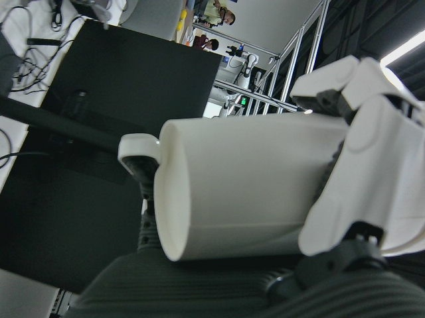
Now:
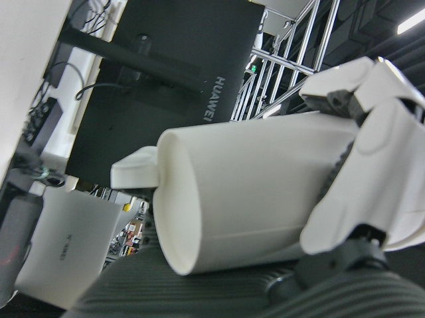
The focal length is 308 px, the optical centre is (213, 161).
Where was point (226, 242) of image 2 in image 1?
moved
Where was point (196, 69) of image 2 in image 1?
[140, 129]
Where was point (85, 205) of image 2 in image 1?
[21, 284]
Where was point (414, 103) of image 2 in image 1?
on the gripper
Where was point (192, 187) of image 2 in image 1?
moved
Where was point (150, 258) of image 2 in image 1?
on the gripper
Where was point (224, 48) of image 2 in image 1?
[172, 104]
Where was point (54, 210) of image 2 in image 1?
out of view
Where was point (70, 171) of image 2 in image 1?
out of view
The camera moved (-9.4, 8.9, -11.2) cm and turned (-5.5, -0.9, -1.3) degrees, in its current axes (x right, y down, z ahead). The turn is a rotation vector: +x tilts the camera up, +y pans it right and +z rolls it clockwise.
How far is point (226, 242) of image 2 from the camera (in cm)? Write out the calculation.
Match in image 1: it moved, so can't triangulate
Estimated depth ≈ 10.4 cm
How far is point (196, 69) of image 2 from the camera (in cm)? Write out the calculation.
Match in image 1: (140, 129)
Lens distortion: small
Corrected for the turn = (140, 129) rotated by (5.5, 0.9, 1.3) degrees = (145, 97)
Disparity in x = 145 - 196 = -51 px
Pixels from centre = 145 - 213 = -68 px
Depth = (focal length · move right - pixels from centre · move ahead) / disparity = (308 · (-9.4) - (-68) · (-11.2)) / (-51) = (-2895.2 - 761.6) / (-51) = -3656.8 / (-51) = 71.7 cm
